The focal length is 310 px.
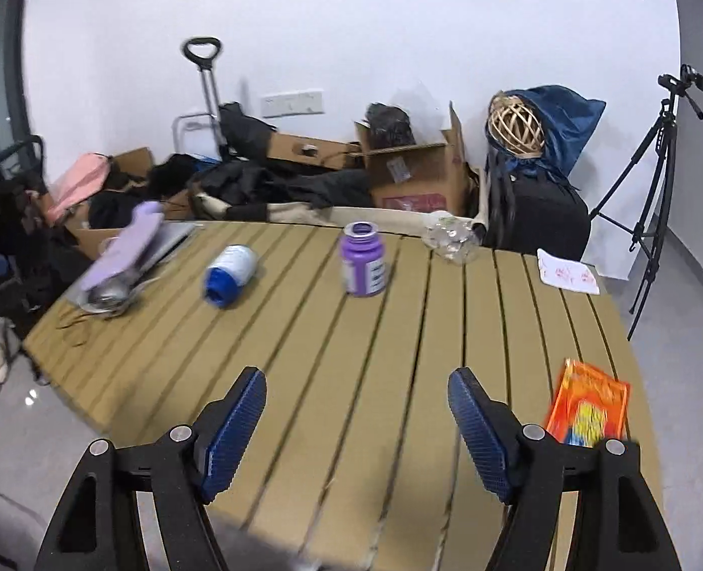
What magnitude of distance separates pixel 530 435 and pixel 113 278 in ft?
2.117

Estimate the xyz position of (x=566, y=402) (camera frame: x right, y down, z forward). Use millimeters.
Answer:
(262, 143, 293)

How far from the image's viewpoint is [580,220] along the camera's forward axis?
2.098ft

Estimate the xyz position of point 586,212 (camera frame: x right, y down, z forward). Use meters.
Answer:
(0.624, -0.196, 0.635)

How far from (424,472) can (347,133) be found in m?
1.093

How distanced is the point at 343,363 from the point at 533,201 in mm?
611

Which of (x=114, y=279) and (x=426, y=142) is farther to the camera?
(x=426, y=142)

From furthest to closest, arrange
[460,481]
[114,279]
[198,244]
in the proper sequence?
1. [198,244]
2. [114,279]
3. [460,481]

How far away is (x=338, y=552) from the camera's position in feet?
0.679

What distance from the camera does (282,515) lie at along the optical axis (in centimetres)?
23.7

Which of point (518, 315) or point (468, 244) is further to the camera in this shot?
point (468, 244)

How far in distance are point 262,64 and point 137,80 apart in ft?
2.451

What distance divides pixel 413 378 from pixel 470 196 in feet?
2.050

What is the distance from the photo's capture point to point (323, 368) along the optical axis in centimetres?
37.8

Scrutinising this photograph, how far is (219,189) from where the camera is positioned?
2.697 ft

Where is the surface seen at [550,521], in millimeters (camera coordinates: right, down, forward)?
(43, 51, 42)

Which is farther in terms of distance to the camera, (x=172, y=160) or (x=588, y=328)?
(x=172, y=160)

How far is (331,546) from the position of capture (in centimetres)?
21.2

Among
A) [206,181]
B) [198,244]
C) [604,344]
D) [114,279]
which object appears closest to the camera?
[604,344]

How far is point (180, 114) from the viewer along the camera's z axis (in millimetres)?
1118

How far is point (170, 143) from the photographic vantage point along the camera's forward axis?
48.37 inches

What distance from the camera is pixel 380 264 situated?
447 mm

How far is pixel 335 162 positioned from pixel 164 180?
0.615 meters
